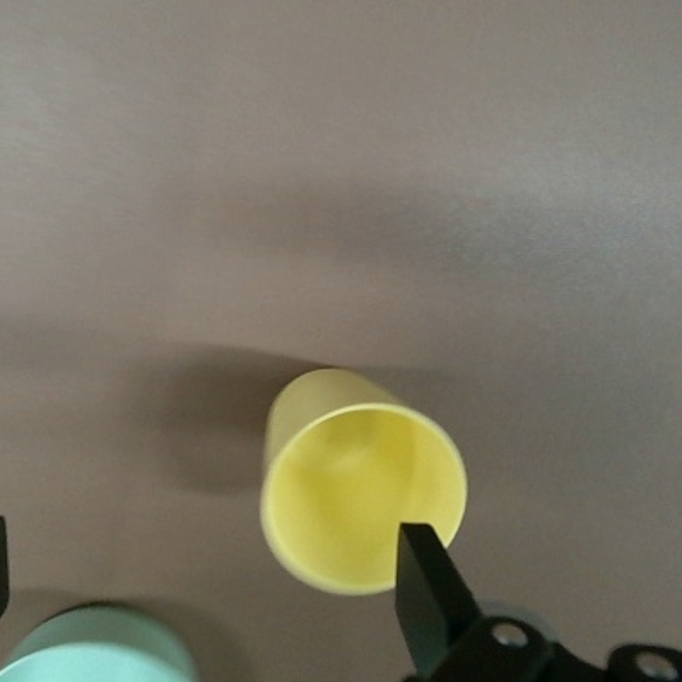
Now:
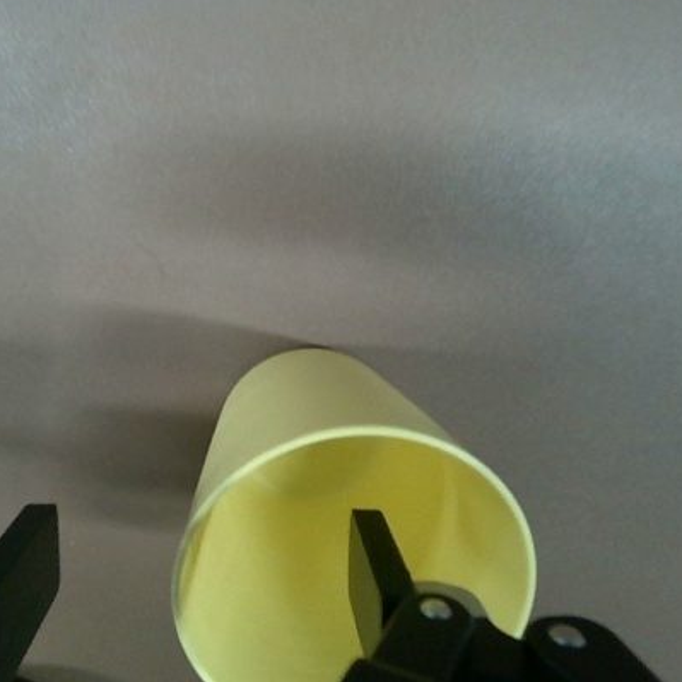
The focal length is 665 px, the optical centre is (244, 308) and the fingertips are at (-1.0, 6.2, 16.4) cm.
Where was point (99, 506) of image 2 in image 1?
[174, 472]
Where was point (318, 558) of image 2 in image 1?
[334, 496]
